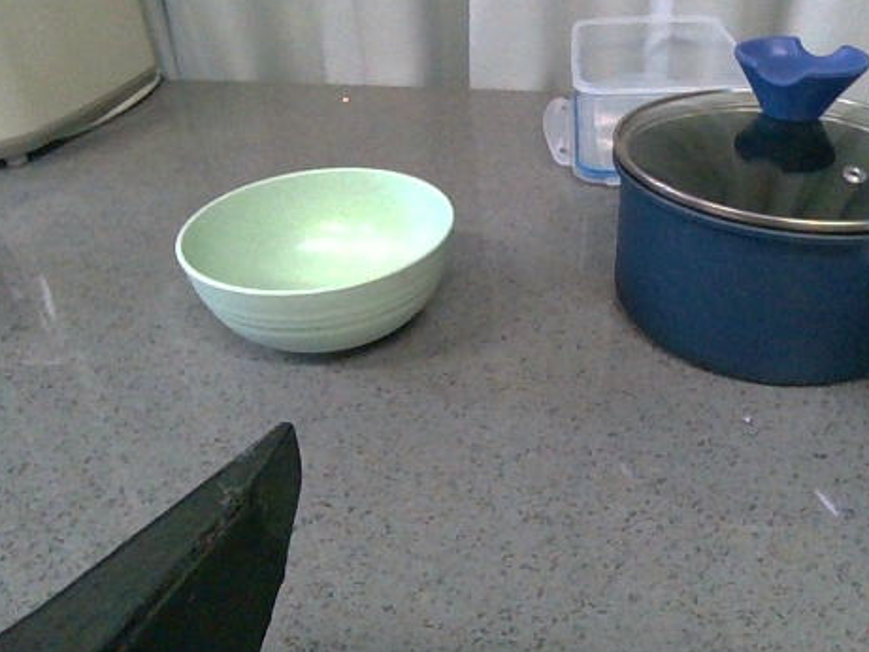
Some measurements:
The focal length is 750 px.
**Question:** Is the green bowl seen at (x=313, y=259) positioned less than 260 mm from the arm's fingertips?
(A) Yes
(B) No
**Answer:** B

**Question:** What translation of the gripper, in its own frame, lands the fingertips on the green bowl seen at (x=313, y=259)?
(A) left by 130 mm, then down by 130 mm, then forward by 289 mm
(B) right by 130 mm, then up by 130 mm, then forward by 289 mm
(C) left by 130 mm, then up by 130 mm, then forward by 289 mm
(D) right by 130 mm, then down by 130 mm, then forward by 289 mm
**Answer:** A

